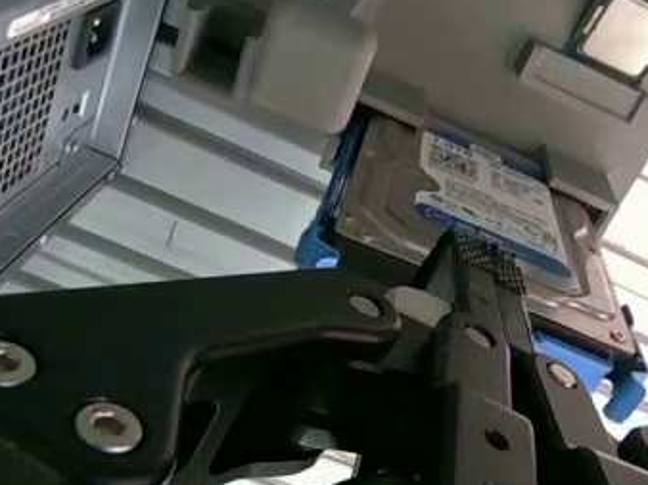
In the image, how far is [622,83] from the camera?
325 millimetres

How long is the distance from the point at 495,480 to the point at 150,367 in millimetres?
40

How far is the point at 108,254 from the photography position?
42.5cm

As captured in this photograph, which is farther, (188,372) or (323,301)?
(323,301)

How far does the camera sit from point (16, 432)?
0.069 meters

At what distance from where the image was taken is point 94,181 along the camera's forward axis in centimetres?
36.5

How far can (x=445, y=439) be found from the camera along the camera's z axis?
0.086 meters

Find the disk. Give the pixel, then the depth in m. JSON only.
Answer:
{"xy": [482, 194], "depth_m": 0.288}

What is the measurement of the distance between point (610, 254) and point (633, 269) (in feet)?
0.052

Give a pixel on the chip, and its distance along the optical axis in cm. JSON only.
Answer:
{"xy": [633, 29], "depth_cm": 31.4}

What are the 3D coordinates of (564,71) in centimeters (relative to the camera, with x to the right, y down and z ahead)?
(10.4, -7.4, 32.8)

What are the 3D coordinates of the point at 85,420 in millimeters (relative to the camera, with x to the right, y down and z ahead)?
(-22, 17, 73)

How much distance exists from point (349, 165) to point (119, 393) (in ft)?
0.674

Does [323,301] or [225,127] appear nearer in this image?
[323,301]

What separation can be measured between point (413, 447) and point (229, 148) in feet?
0.983

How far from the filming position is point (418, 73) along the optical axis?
1.139 feet

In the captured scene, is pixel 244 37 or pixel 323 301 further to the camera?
pixel 244 37

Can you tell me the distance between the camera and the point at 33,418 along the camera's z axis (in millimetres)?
72

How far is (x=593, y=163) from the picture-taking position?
0.350m
